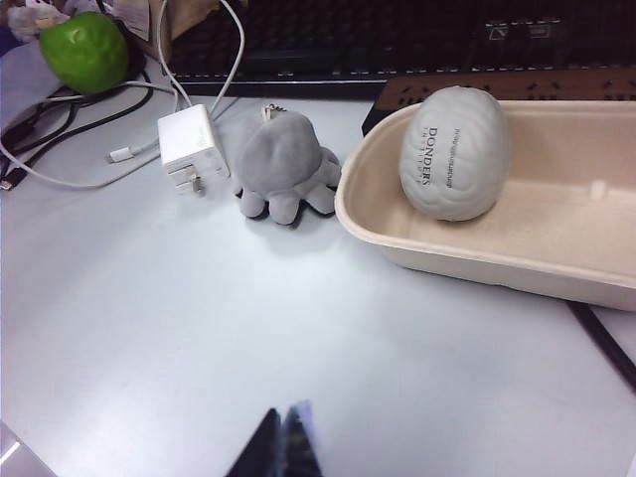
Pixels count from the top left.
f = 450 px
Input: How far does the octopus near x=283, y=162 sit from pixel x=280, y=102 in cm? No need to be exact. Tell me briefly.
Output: Just about 16 cm.
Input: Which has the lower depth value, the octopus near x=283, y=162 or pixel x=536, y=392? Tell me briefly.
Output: Looks like pixel x=536, y=392.
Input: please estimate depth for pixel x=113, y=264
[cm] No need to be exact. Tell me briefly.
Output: 32 cm or so.
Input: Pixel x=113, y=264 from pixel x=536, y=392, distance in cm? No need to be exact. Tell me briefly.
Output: Somewhere around 28 cm.
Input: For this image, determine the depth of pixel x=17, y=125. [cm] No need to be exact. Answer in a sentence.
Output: The camera is 46 cm from pixel x=17, y=125.
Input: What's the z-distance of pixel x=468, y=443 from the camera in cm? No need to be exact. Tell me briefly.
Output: About 20 cm from the camera.
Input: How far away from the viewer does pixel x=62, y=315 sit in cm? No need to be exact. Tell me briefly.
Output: About 30 cm.
